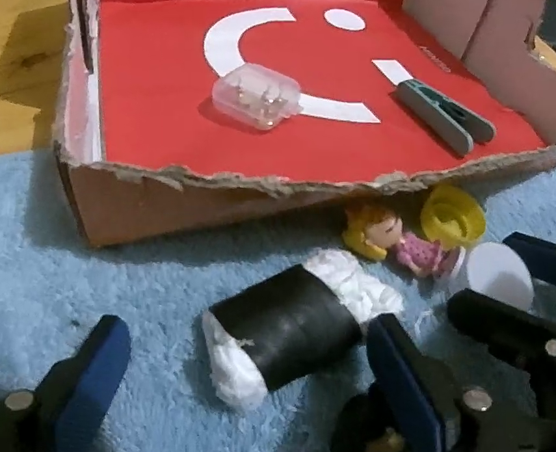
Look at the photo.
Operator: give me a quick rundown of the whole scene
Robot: A cardboard box with a red interior and white markings sits on a blue fabric surface, holding a small clear container and a greenish clip. In front of it are a black-wrapped bundle with white ends, a small blond figurine with pink on it, and a yellow round cap. Dark gripper parts show along the bottom and right edges.
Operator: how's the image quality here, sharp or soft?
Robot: A bit soft and grainy
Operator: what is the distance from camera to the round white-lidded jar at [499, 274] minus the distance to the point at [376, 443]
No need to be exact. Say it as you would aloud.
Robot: Forty-six millimetres.
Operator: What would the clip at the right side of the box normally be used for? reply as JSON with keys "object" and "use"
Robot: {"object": "clip", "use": "pinching things together or holding them in place"}
